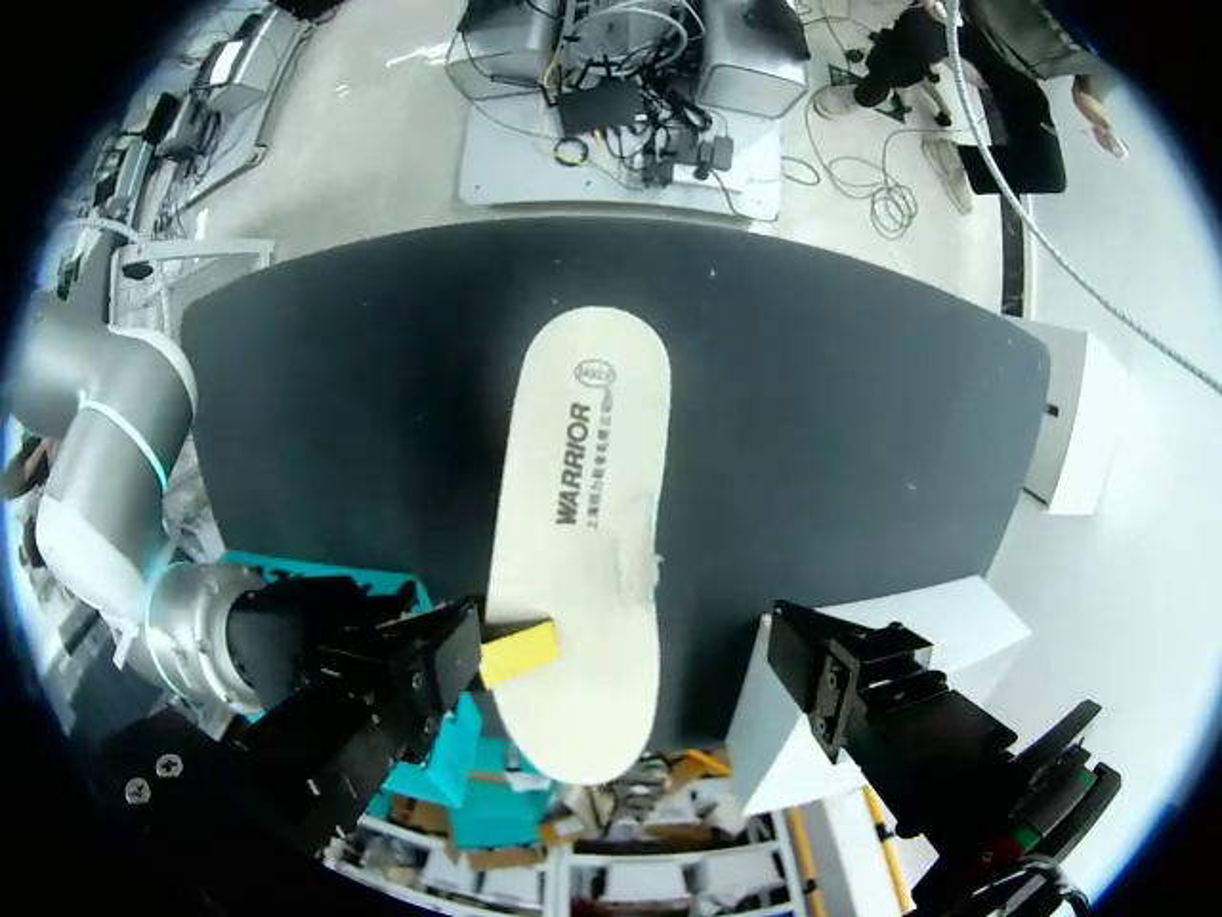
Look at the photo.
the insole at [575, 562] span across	6.9 cm
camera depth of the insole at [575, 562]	17.2 cm
